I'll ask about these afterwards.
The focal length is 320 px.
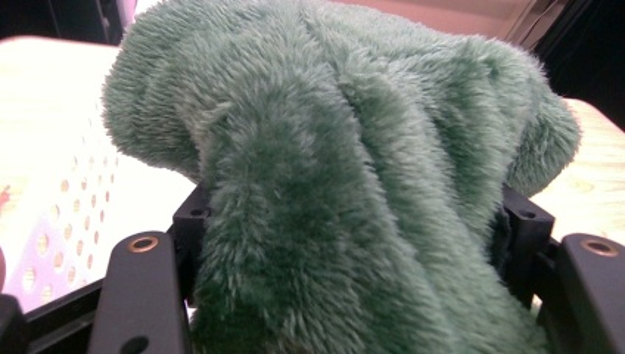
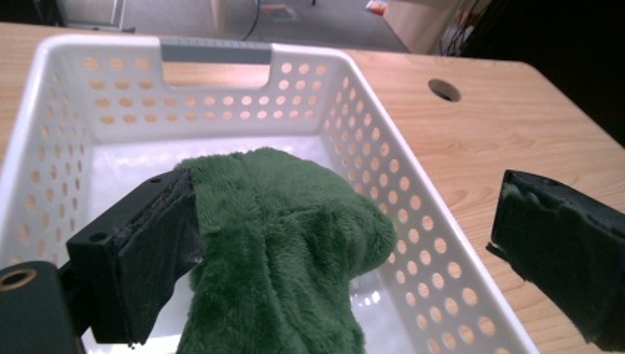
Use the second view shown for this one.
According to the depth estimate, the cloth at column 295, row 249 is 16 centimeters from the camera.
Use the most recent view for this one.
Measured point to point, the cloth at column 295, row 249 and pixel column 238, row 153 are 8 centimeters apart.
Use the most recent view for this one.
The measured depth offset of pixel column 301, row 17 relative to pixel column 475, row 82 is 143 centimeters.
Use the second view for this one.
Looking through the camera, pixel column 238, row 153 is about 21 centimeters away.
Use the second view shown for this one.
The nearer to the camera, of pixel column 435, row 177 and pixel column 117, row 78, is pixel column 117, row 78.
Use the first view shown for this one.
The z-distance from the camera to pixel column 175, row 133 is 9 centimeters.
